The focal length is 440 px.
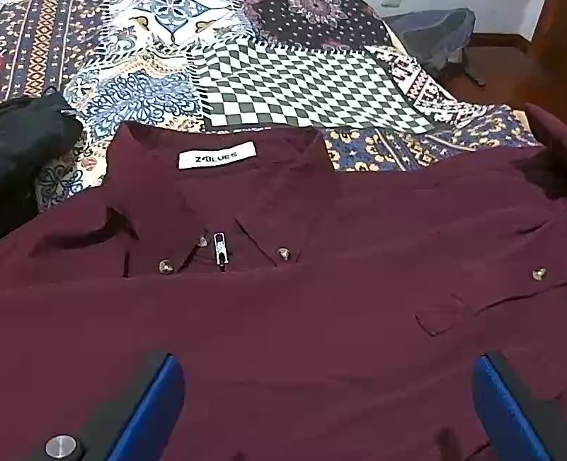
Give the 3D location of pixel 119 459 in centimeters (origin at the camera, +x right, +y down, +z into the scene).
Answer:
(-3.2, 4.3, 7.1)

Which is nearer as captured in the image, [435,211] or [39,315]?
[39,315]

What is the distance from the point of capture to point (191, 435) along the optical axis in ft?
0.68

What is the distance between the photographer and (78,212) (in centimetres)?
28.9

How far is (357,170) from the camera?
0.40m

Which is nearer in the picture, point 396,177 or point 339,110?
point 396,177

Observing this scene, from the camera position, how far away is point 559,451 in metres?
0.06

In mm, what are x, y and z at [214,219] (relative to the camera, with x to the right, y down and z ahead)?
(-52, -9, 323)

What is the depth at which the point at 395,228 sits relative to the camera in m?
0.33

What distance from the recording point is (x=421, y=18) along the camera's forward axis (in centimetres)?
142.7

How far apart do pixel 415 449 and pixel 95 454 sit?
162 mm

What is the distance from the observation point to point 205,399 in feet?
0.74

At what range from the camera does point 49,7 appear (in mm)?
545

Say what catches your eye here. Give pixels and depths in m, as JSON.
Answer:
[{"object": "large maroon button-up shirt", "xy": [328, 312], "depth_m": 0.271}, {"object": "patchwork bedspread", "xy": [257, 71], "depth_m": 0.484}]

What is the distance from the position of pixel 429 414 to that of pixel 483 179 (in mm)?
217

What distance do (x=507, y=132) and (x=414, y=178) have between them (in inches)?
4.83

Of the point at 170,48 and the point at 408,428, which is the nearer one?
the point at 408,428

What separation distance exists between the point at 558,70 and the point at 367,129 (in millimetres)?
1900
